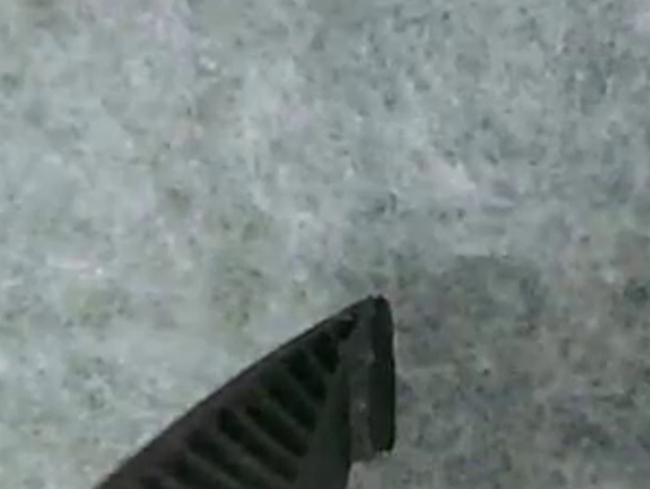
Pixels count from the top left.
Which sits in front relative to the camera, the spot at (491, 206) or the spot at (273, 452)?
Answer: Closer: the spot at (273, 452)
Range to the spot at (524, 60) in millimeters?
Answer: Depth: 121 mm.
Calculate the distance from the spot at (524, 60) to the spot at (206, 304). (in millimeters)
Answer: approx 50 mm
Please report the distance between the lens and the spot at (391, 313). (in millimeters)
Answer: The camera is 124 mm from the spot at (391, 313).
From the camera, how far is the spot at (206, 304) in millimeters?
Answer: I'd say 124 mm.
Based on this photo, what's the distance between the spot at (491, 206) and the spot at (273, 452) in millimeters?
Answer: Looks like 43 mm.
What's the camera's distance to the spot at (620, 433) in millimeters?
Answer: About 128 mm from the camera.
